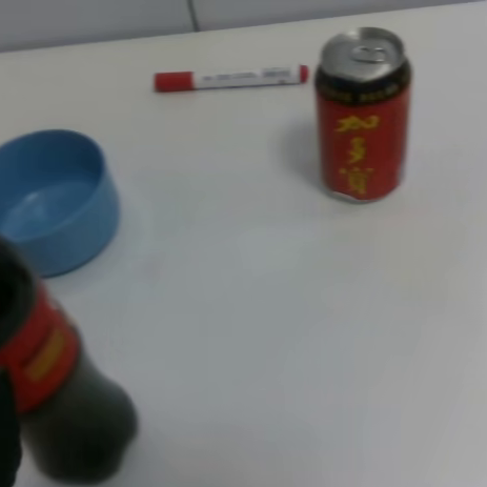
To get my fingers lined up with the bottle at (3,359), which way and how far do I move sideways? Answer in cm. 10.5 centimetres left
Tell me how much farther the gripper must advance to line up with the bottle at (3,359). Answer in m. About 0.127 metres
